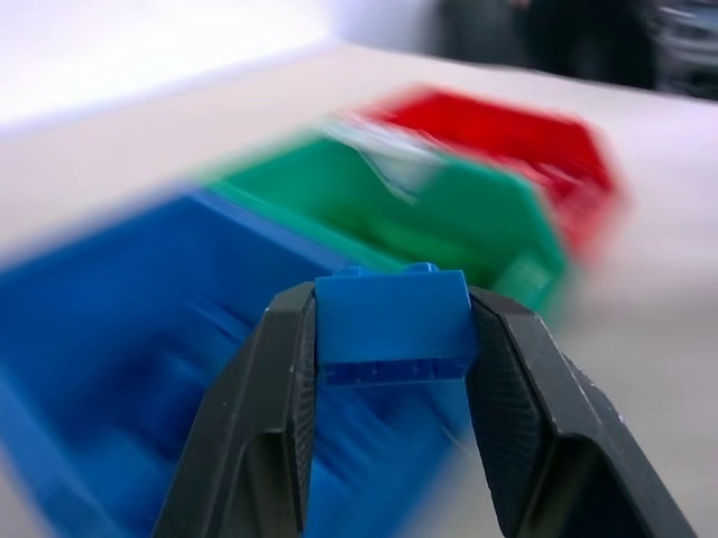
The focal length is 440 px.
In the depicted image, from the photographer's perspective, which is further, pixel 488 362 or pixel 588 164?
pixel 588 164

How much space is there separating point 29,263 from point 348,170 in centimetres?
17.9

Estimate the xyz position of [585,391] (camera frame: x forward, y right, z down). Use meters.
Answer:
(0.063, 0.033, 0.017)

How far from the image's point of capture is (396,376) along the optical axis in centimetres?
9.1

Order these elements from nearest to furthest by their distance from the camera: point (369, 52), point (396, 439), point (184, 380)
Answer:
point (396, 439), point (184, 380), point (369, 52)

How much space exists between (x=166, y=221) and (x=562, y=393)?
0.191m

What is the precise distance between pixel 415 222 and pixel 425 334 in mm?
206

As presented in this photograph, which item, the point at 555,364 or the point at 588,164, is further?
the point at 588,164

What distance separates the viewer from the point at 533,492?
2.49 inches

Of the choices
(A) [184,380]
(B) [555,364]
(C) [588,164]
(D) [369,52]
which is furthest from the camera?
(D) [369,52]

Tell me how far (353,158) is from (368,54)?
26.80 inches

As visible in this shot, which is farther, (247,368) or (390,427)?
(390,427)

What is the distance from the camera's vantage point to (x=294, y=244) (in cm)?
19.1

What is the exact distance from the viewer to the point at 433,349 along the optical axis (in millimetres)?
87

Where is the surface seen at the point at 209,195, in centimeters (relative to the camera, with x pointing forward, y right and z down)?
(21.5, -7.3, -3.7)

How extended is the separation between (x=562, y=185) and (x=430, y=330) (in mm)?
284

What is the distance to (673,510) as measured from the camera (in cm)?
5.3

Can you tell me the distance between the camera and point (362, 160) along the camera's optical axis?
0.287m

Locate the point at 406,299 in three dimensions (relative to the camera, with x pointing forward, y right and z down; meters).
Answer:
(0.091, 0.010, 0.006)

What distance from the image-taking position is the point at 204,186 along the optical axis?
22.0 centimetres

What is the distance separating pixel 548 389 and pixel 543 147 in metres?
0.336

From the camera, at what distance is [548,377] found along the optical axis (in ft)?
0.210

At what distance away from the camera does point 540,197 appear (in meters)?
0.237
